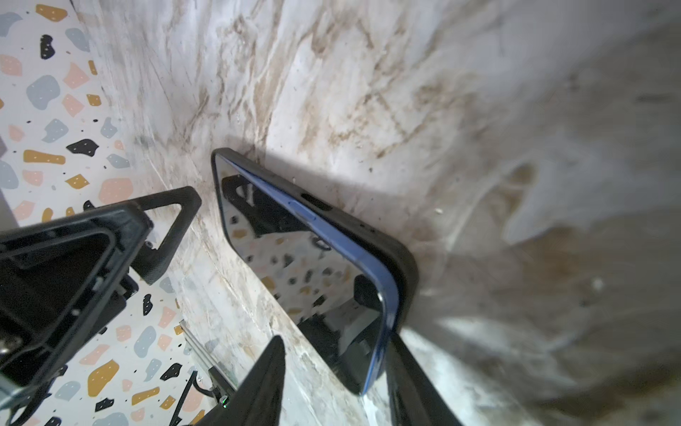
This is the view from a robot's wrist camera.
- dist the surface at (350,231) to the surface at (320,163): 3.5 cm
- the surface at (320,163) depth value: 11.1 cm
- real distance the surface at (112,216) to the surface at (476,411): 17.2 cm
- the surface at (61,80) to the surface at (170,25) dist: 49.2 cm
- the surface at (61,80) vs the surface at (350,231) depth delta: 35.8 cm
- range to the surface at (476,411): 9.0 cm
